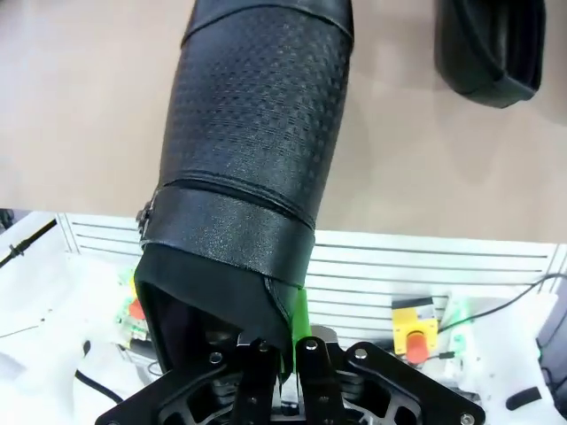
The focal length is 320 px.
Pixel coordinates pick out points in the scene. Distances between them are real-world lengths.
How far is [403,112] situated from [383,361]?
0.22m

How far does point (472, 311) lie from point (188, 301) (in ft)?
1.82

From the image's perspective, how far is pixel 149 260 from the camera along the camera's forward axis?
100 mm

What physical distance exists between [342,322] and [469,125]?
0.43 m

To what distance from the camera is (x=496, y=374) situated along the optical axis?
375mm

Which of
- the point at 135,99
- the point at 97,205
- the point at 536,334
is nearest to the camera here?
the point at 135,99

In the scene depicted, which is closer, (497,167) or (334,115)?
(334,115)

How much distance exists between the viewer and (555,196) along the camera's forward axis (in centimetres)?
24.6

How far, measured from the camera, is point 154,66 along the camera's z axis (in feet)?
0.90

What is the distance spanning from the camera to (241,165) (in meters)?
0.10

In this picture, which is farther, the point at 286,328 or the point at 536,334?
the point at 536,334

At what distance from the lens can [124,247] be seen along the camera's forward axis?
60.1 centimetres

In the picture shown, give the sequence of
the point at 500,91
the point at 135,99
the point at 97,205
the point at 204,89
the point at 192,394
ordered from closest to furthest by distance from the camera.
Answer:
the point at 192,394, the point at 204,89, the point at 500,91, the point at 135,99, the point at 97,205

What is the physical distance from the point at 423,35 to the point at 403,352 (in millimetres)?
476

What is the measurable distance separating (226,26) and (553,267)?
23.89 inches

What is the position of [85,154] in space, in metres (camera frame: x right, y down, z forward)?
(-0.243, -0.079, 0.341)

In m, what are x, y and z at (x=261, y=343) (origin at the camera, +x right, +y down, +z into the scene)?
(-0.007, 0.041, 0.100)

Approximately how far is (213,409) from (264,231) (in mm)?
62

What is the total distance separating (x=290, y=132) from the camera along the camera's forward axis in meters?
0.10

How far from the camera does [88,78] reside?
0.954 ft

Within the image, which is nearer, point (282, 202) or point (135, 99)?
point (282, 202)

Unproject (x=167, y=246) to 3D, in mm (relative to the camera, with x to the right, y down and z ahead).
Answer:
(-36, 9, 97)

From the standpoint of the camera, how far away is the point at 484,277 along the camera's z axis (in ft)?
1.50
